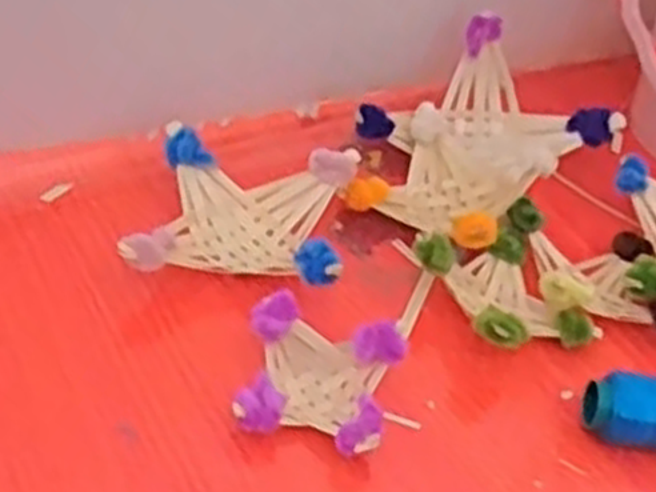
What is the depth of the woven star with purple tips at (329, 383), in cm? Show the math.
Edge pixels: (250, 310), (404, 355)
Physical size: about 5.9 cm
Size in pixels = sqrt((404 - 250)^2 + (355 - 310)^2) = 160 px
Focal length: about 1010 px
Distance = focal length * physical size / size in pixels = 1010 * 5.9 / 160 = 37.2 cm
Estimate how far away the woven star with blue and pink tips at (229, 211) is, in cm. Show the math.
Edge pixels: (119, 251), (357, 153)
Physical size: about 10.8 cm
Size in pixels = sqrt((357 - 119)^2 + (251 - 153)^2) = 257 px
Distance = focal length * physical size / size in pixels = 1010 * 10.8 / 257 = 42.4 cm
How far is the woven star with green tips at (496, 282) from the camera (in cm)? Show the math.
Edge pixels: (480, 214), (571, 348)
Physical size: about 6.7 cm
Size in pixels = sqrt((571 - 480)^2 + (348 - 214)^2) = 162 px
Distance = focal length * physical size / size in pixels = 1010 * 6.7 / 162 = 41.8 cm
